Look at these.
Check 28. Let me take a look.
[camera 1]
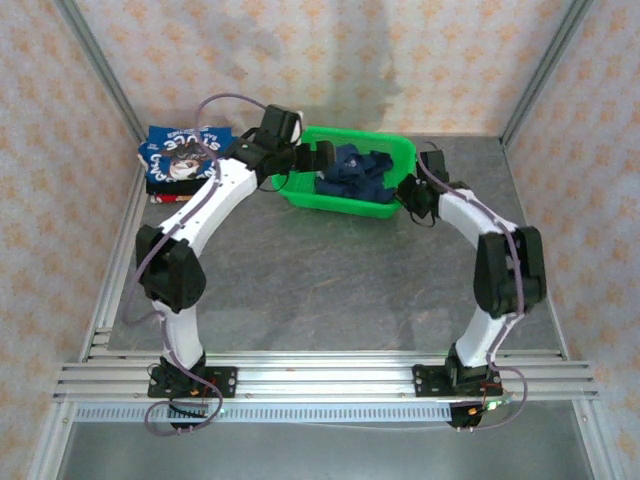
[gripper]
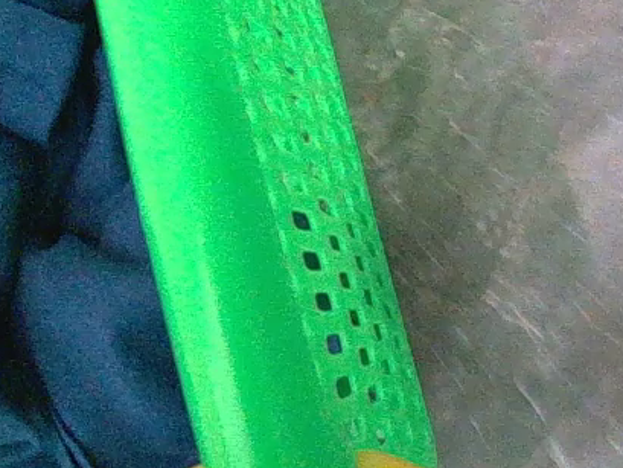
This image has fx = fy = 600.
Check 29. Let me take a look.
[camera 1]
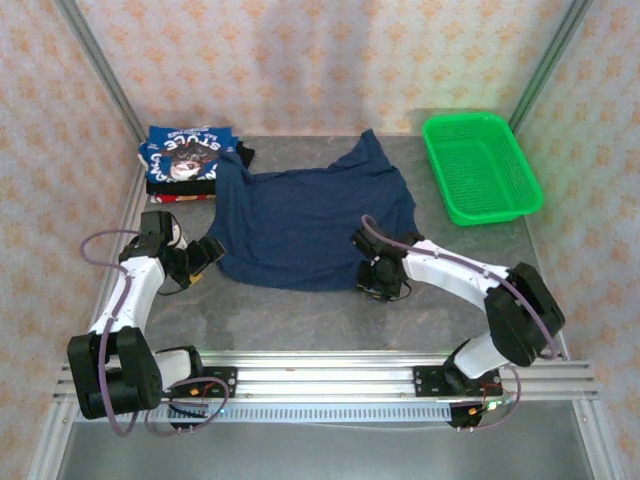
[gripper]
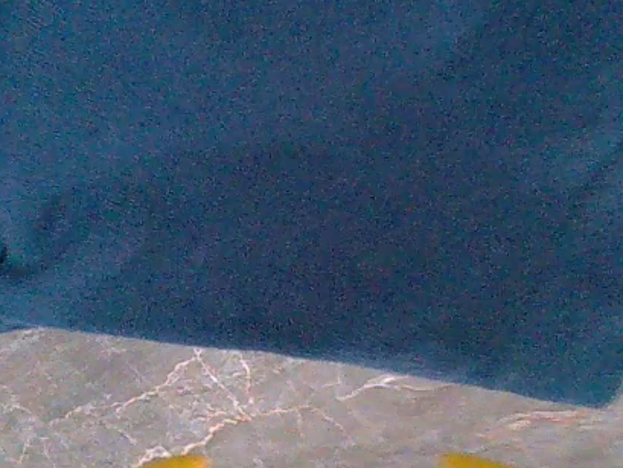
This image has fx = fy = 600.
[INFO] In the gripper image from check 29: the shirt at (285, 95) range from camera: 11 cm.
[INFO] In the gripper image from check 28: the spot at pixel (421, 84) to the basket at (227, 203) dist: 13 cm.
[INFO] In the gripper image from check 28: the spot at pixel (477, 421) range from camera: 17 cm.
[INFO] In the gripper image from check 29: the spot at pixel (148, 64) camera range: 12 cm.
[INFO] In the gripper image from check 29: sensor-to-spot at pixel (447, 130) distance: 11 cm.
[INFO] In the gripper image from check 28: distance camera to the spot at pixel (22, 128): 19 cm.
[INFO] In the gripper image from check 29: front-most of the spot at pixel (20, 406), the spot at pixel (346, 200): The spot at pixel (346, 200).
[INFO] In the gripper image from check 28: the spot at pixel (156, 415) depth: 16 cm.
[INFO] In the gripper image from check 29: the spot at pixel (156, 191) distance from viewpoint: 13 cm.
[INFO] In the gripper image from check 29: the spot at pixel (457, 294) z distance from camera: 12 cm.
